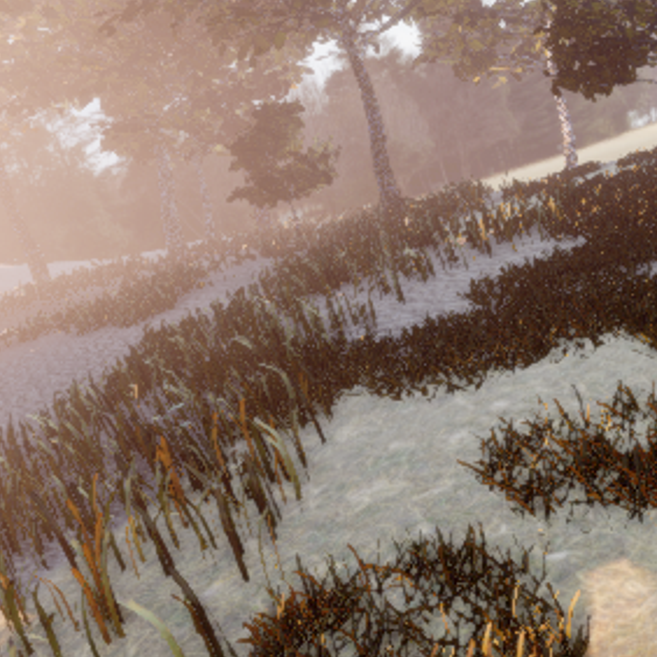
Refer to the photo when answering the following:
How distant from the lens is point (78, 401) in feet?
61.0

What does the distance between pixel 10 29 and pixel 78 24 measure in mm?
4023

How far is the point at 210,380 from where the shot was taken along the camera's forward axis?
15862 mm

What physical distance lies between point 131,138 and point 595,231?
4273 centimetres

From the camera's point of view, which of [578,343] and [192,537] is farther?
[578,343]

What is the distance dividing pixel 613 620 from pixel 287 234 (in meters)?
47.6

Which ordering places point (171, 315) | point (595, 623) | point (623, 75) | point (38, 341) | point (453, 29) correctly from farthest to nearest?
point (453, 29)
point (38, 341)
point (171, 315)
point (623, 75)
point (595, 623)

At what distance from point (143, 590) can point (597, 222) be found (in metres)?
15.1

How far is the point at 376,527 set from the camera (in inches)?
318

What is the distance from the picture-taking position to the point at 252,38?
3656 cm

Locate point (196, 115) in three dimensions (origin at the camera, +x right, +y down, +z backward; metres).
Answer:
(-9.06, -14.92, -50.22)

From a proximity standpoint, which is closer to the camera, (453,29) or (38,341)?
(38,341)

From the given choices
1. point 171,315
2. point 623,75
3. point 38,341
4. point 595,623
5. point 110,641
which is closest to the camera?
point 595,623

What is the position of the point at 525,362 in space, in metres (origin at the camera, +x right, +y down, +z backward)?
(2.97, 0.45, -11.32)

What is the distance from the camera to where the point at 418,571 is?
6.53 meters

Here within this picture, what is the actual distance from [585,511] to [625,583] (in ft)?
3.77

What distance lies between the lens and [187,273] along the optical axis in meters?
37.2

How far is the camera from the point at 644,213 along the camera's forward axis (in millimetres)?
18624

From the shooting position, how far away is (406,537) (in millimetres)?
7694

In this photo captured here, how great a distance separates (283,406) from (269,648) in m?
7.49

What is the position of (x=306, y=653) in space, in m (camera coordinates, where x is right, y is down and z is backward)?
(-0.17, 2.56, -6.33)

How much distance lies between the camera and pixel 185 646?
7164 millimetres

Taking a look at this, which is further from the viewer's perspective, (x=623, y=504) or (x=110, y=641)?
(x=110, y=641)
